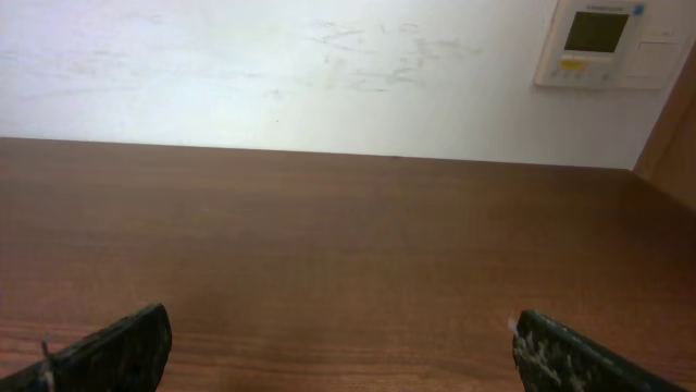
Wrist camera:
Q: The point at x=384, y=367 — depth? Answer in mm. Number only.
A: 273
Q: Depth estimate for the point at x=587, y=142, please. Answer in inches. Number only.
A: 24.8
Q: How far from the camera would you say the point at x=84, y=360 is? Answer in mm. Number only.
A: 64
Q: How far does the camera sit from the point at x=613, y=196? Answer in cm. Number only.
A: 56.0
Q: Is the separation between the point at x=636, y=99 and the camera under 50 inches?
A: yes
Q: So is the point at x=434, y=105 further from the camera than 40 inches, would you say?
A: no
